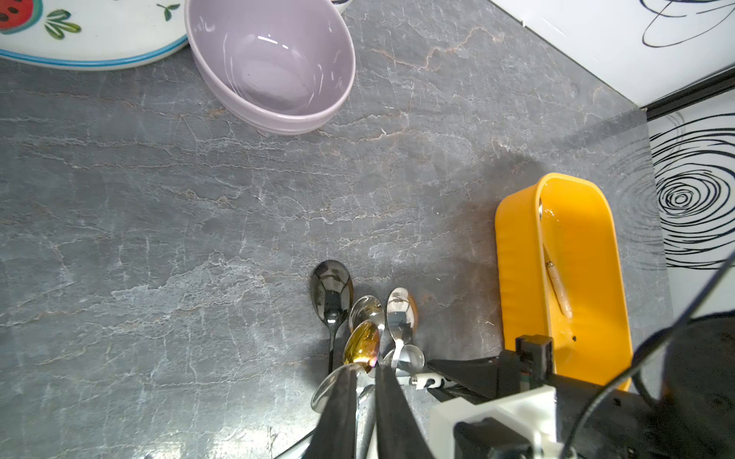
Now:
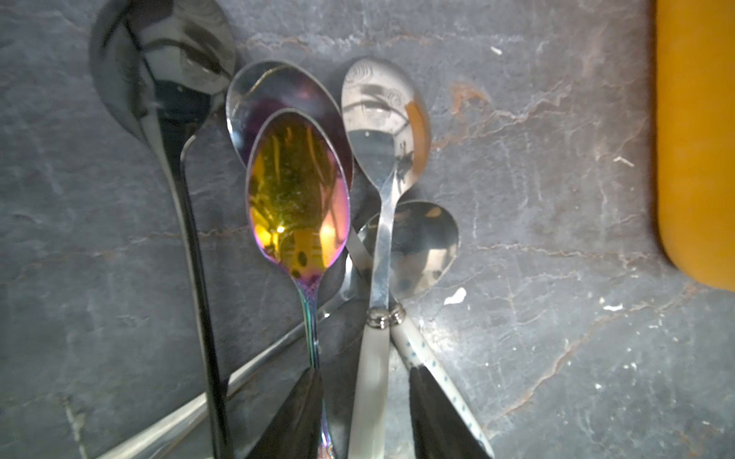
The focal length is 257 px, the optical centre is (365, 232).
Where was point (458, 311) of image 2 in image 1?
[421, 393]
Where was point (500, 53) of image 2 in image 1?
[439, 280]
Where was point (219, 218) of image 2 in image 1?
[335, 348]
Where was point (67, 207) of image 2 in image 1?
[285, 344]
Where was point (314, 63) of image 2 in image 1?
[374, 287]
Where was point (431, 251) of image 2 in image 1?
[413, 363]
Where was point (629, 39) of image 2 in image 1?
[488, 272]
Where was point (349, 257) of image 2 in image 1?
[380, 366]
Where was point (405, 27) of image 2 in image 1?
[406, 272]
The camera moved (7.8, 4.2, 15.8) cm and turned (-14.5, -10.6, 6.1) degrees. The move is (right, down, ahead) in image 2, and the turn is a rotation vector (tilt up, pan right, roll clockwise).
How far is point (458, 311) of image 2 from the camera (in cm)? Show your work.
In image 1: (421, 393)
Lens distortion: small, but non-square pixels can throw off triangulation
Depth: about 11.8 cm
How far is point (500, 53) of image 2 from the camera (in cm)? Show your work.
In image 1: (439, 280)
Lens distortion: small, but non-square pixels can throw off triangulation
Depth: about 11.5 cm
